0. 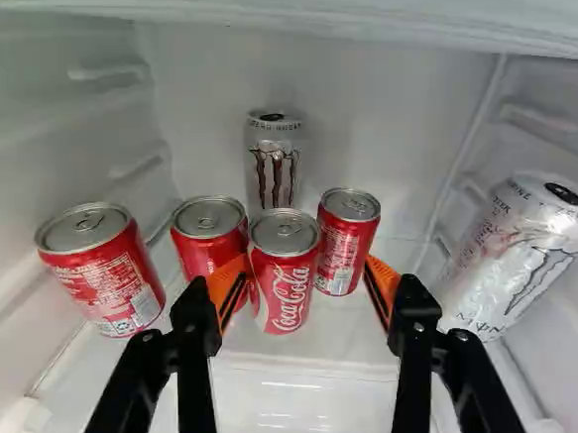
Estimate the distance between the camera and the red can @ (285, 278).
About 17.2cm

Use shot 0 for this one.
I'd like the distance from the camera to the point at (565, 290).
About 15.9cm

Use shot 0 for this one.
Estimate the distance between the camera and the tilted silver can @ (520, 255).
About 14.2cm

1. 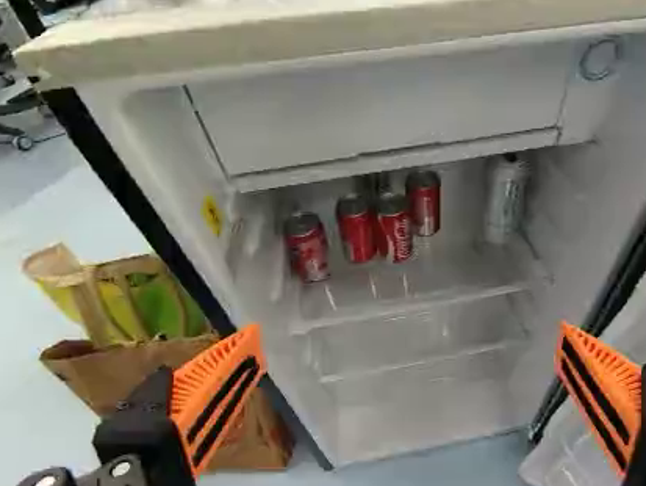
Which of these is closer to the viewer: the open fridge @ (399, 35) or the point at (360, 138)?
The open fridge @ (399, 35)

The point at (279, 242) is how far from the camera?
About 56.6cm

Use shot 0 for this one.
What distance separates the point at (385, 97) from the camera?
About 25.8cm

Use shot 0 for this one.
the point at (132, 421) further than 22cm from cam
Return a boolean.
False

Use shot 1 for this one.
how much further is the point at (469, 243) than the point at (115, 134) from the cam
About 41.0cm

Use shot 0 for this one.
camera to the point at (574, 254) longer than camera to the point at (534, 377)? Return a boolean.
False

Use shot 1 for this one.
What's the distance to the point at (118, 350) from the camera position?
About 69.4cm

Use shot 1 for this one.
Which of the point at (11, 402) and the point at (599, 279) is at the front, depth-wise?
The point at (599, 279)

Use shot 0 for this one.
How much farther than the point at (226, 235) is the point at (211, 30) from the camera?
About 6.9cm

